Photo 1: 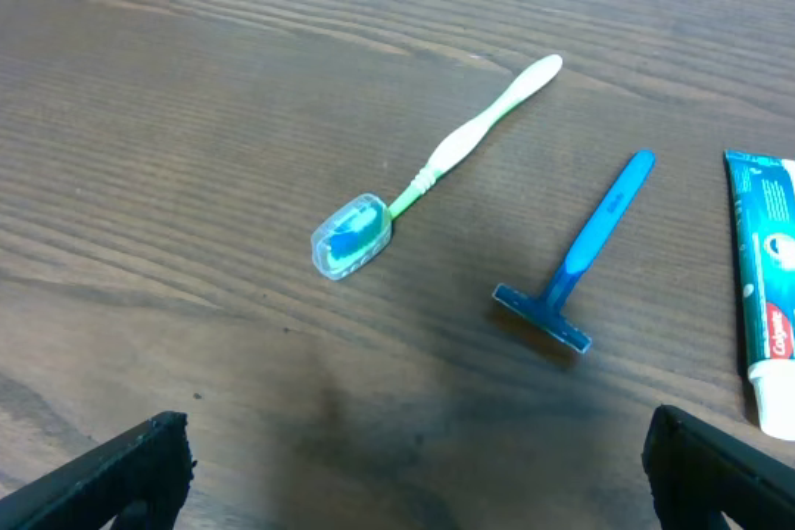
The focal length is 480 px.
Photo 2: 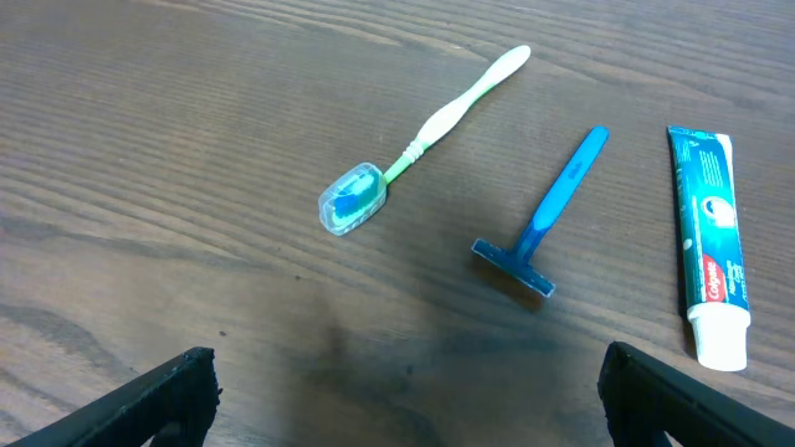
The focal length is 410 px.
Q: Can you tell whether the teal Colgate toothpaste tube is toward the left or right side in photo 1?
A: Right
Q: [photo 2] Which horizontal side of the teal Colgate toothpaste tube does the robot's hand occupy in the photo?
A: Left
